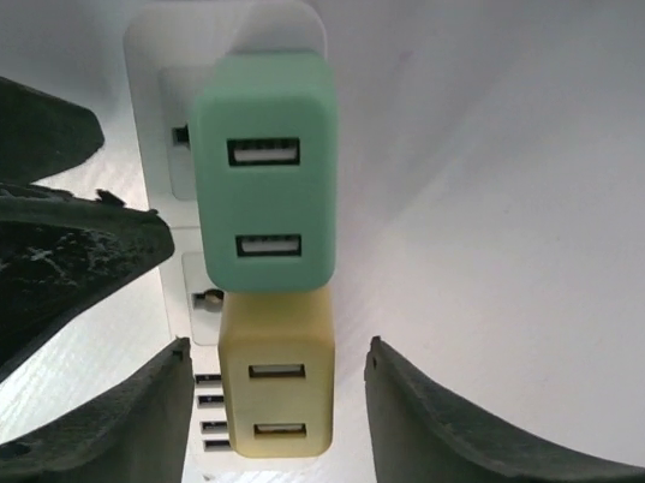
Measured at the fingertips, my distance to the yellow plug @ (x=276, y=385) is 34 mm.
